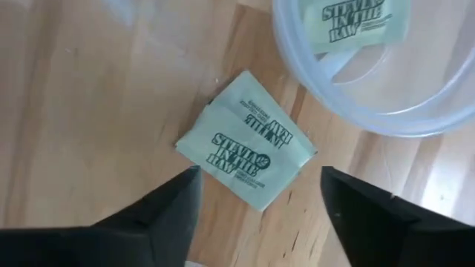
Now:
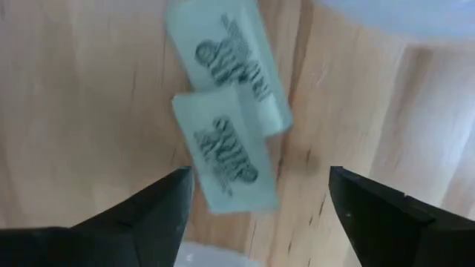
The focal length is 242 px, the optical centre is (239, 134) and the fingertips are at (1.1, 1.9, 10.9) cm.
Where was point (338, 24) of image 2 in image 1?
[323, 104]
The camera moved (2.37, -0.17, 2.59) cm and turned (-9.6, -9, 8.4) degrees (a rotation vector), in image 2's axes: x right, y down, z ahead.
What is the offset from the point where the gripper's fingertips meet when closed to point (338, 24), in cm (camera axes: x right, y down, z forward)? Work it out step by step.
Same point in image 1: (323, 104)
Lens distortion: small
Corrected for the turn = (323, 104) rotated by (9.6, 9, -8.4) degrees = (364, 41)
Disparity in x = 364 − 338 = 26 px
Pixels from centre = 364 − 239 = 125 px
Depth = (focal length × move right − pixels from centre × move ahead) / disparity = (242 × 2.37 − 125 × 2.59) / 26 = (573.54 − 323.75) / 26 = 249.79 / 26 = 9.6 cm
Right of the camera = (x − centre x) × depth / focal length = (338 − 239) × 9.6 / 242 = 3.9 cm
Down from the camera = (y − centre y) × depth / focal length = (24 − 134) × 9.6 / 242 = -4.4 cm
From the fingertips = (right, down, depth) − fingertips = (3.9, -4.4, 9.6) − (1.1, 1.9, 10.9) = (2.8, -6.3, -1.3) cm
Between the fingers? no
